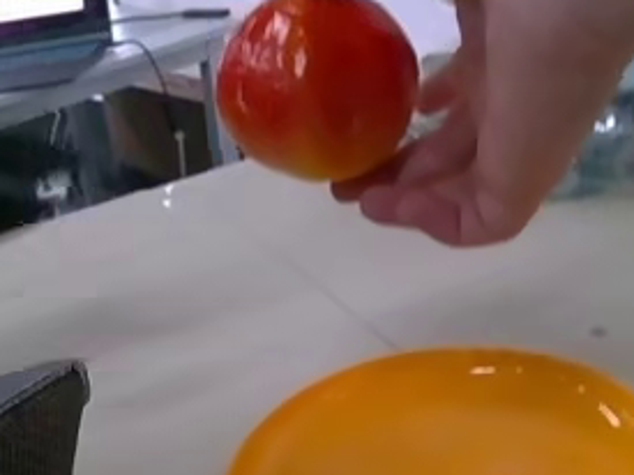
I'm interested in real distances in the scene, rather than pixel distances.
distance from the spot at pixel (471, 427) to the spot at pixel (418, 199) = 19.1 cm
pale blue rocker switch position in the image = not found
spatial distance the spot at pixel (250, 305) to the apple located at (319, 79) = 34.6 cm
